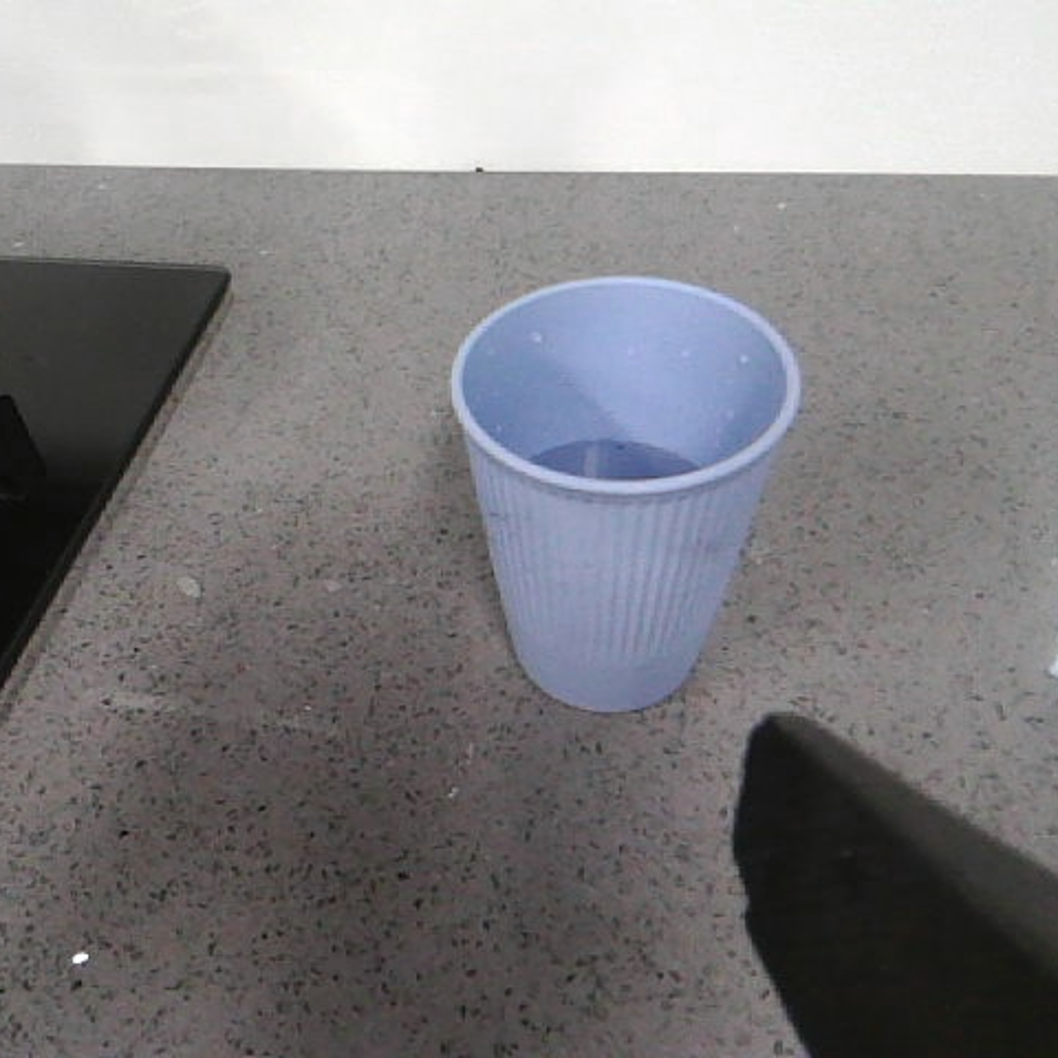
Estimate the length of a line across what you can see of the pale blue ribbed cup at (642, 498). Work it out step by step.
Physical span ≈ 7.5 cm
Edges: (464, 429), (745, 538)
Span in pixels = √((745 − 464)² + (538 − 429)²) = 301 px
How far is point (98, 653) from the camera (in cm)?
35.8
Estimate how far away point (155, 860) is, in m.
0.303
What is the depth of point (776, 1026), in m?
0.255
